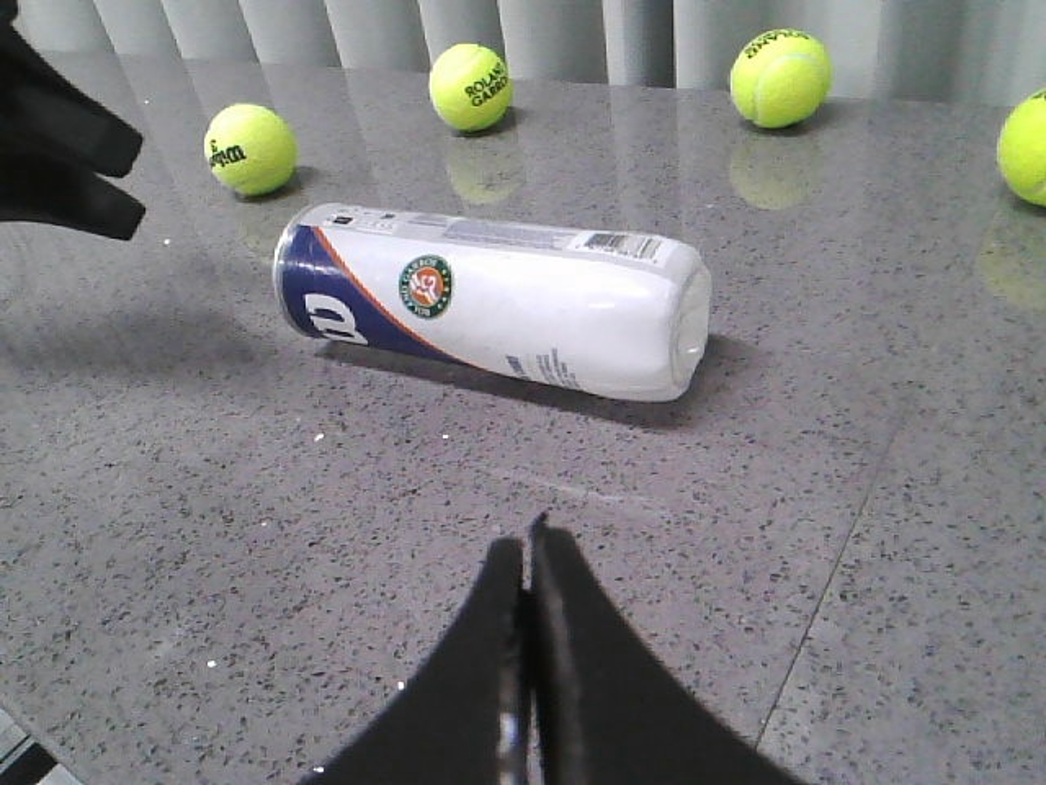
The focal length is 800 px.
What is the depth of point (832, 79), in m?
0.63
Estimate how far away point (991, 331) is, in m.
0.37
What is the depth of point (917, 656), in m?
0.25
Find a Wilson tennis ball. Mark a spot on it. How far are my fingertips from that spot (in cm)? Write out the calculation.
Where the fingertips would meet: at (538, 594), depth: about 11.7 cm
Wilson tennis ball: at (469, 85), depth: about 63.4 cm
Ahead = object depth - fingertip depth = 63.4 - 11.7 = 51.7 cm
Right of the fingertips: about -4.0 cm
Down from the fingertips: about -25.8 cm
Straight-line distance = sqrt(ahead^2 + right^2 + down^2) = sqrt(51.7^2 + (-4.0)^2 + (-25.8)^2) = 57.9 cm
